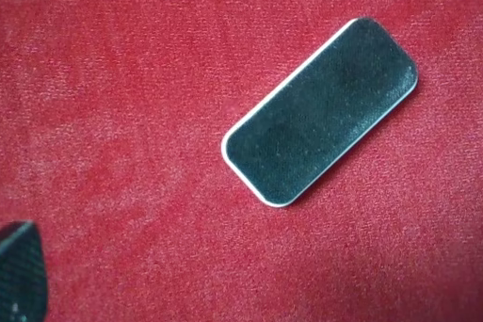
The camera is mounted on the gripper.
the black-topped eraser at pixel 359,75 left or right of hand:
right
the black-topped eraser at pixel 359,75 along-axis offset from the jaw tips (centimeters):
22.5
